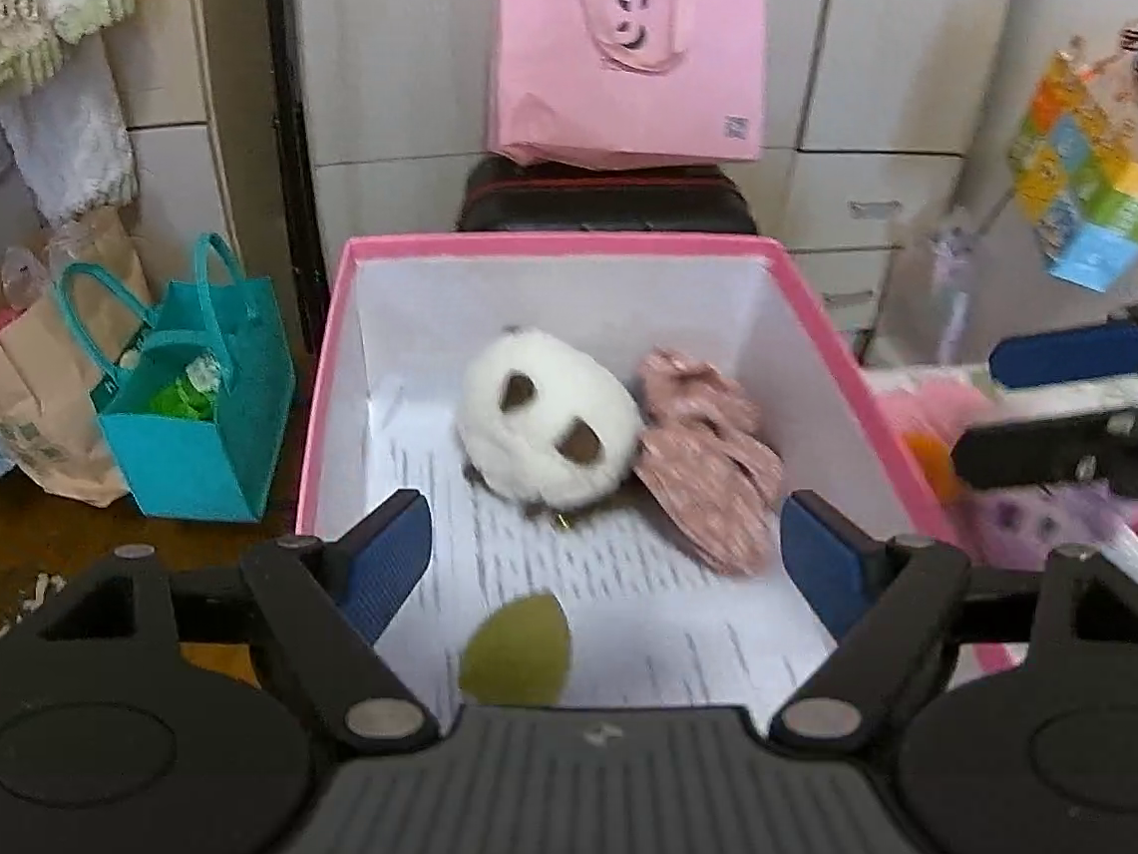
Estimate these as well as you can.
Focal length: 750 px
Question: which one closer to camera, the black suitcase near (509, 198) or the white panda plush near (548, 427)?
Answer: The white panda plush.

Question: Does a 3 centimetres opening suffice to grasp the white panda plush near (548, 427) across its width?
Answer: No.

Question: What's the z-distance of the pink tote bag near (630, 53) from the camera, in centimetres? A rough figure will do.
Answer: 81 centimetres.

